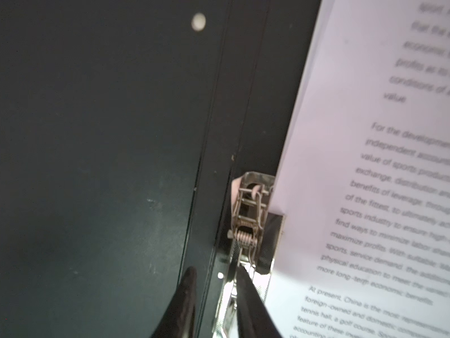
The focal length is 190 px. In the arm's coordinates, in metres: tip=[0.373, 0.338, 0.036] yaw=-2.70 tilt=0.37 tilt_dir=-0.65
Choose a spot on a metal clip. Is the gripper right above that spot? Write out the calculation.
Metal clip: at (248, 231)
Spot straight below the gripper: (219, 252)
Offset right in the image ≈ 0.017 m
Offset up in the image ≈ 0.015 m
Image right, in the arm's axes = (cos(yaw), sin(yaw)) = (cos(-2.70), sin(-2.70)) = (-0.904, -0.427)
Image up, in the arm's axes = (-sin(yaw), cos(yaw)) = (0.427, -0.904)
Move = offset right * image right + offset up * image up = 0.017 * (-0.904, -0.427) + 0.015 * (0.427, -0.904) = (-0.009, -0.021) m
Goal = tip + move = (0.373, 0.338) + (-0.009, -0.021) = (0.364, 0.317) m
Distance to move = sqrt((-0.009)^2 + (-0.021)^2) = 0.023 m
Lined up (within 0.02 m)? 0.023 >= 0.02, so no
